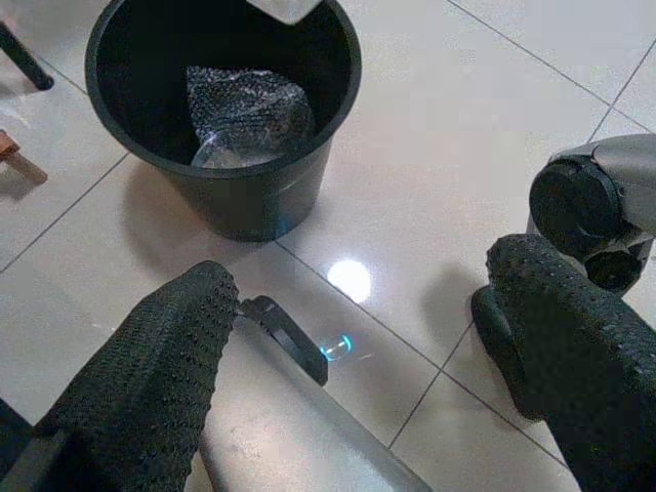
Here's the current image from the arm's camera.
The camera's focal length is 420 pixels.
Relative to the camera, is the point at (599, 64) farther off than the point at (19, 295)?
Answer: Yes
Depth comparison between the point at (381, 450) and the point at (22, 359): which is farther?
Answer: The point at (22, 359)
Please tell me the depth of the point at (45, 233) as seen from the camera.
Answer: About 56.4 cm
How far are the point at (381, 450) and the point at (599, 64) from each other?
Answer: About 82.6 cm
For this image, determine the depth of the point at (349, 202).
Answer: About 61.6 cm
